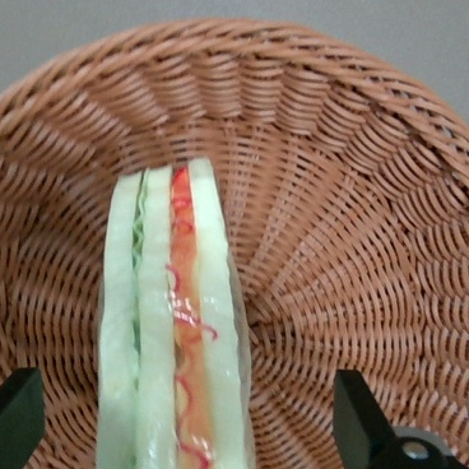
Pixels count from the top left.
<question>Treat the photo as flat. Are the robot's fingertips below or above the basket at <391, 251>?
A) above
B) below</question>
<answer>B</answer>
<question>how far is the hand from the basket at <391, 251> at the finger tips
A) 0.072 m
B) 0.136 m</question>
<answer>B</answer>
